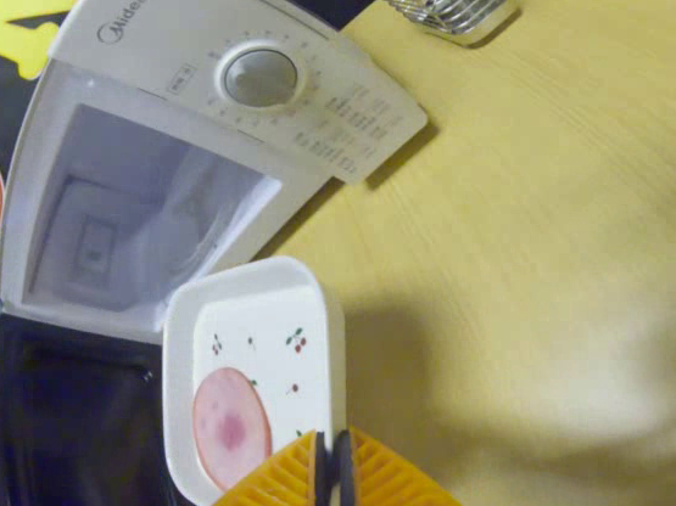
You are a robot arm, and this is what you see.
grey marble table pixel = Not visible
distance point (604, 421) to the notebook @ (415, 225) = Not visible
